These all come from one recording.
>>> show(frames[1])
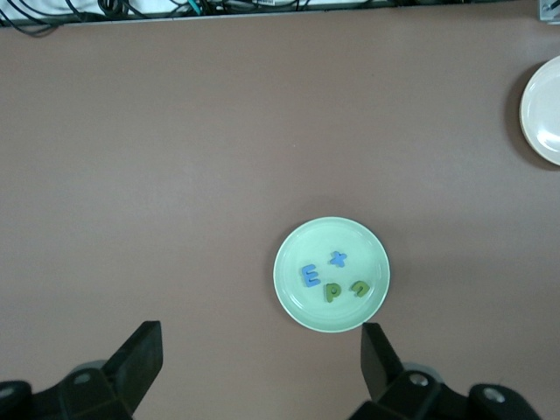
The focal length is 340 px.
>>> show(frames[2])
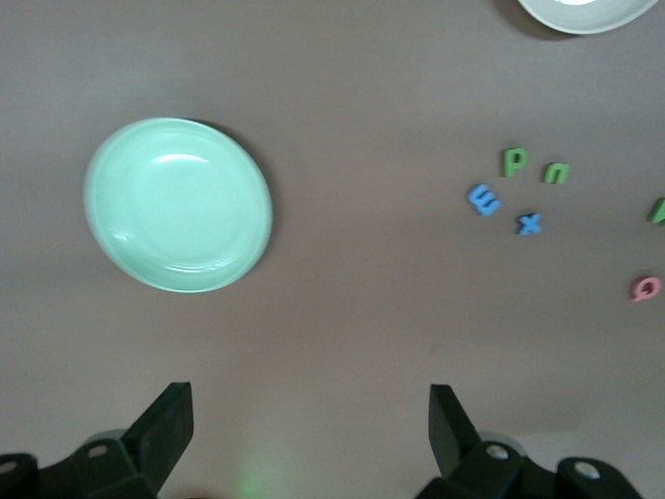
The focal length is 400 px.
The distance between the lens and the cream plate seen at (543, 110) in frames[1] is 59.7 centimeters.
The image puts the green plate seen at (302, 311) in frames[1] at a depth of 60.1 centimeters.
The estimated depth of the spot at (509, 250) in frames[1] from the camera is 61.1 centimeters.
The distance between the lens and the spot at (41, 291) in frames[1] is 60.9 centimeters.
